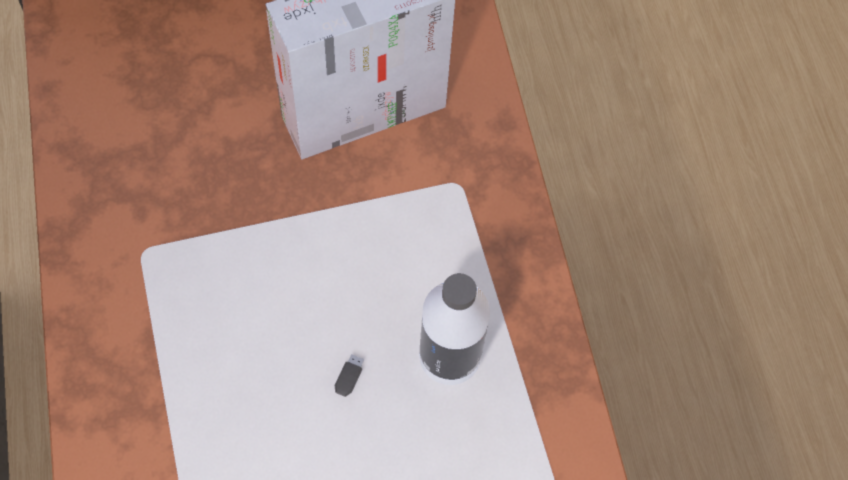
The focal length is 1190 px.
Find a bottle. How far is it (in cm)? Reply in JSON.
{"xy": [453, 330], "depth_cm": 105.3}
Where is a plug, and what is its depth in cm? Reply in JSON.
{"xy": [349, 376], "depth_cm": 115.5}
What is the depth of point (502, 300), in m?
1.207
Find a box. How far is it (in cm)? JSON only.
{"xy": [357, 65], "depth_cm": 116.2}
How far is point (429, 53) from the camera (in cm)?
119.9
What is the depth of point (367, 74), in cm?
118.3
